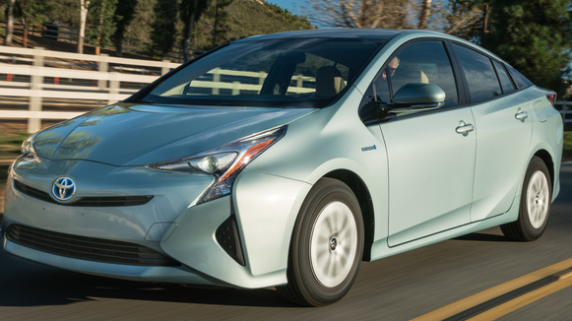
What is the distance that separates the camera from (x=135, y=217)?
4078 millimetres

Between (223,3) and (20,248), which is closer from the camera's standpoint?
(20,248)

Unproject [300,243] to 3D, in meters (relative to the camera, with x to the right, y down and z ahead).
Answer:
(0.08, 0.44, 4.42)

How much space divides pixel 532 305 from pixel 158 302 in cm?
219

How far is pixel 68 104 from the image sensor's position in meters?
17.6

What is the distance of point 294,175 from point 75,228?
3.80ft

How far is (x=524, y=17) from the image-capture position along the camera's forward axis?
4269 centimetres

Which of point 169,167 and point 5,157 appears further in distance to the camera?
point 5,157

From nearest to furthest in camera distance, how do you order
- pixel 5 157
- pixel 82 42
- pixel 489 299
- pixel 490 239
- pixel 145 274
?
pixel 145 274 < pixel 489 299 < pixel 490 239 < pixel 5 157 < pixel 82 42

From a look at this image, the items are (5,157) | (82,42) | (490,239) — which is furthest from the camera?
(82,42)

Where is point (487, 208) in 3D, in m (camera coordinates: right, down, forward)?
(1.50, 0.35, 6.22)

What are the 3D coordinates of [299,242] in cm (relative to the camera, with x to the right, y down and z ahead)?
(7, 44, 442)

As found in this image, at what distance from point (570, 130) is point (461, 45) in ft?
97.3

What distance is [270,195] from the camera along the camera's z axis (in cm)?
423

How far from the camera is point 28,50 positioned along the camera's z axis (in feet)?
47.3

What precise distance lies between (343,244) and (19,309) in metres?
1.82

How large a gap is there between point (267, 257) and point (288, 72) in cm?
188

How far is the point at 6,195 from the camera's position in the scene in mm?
4659

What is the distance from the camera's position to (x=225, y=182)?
162 inches

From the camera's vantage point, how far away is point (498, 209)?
6389mm

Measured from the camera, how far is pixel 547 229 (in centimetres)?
776

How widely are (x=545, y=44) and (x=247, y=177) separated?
135 feet
